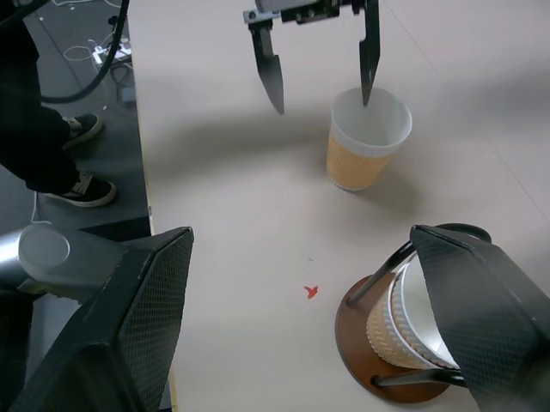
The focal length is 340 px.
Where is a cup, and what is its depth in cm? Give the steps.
Pixel: (367, 135)
Edges: (364, 188), (374, 88)
Apparent span = sqrt((374 - 364)^2 + (188 - 88)^2) = 100 px
Actual span: about 9.9 cm
Depth = focal length * actual span / apparent span = 340 * 9.9 / 100 = 33.7 cm
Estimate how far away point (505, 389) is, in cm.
6.4
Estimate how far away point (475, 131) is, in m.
0.406
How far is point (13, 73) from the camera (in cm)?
85.4
